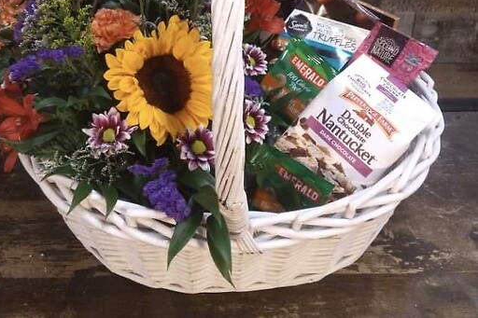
Prompt: I'd like to know the distance between the spot at pixel [372, 101] and the white wicker basket at pixel [252, 231]. Use centimetres.
Response: approx. 21.6 cm

Prompt: What is the depth value of the snack package at pixel [358, 124] (centimetres)?
Response: approx. 91.9 cm

Prompt: the white wicker basket at pixel [252, 231] vs the emerald nut packet at pixel [296, 79], which is further away
Response: the emerald nut packet

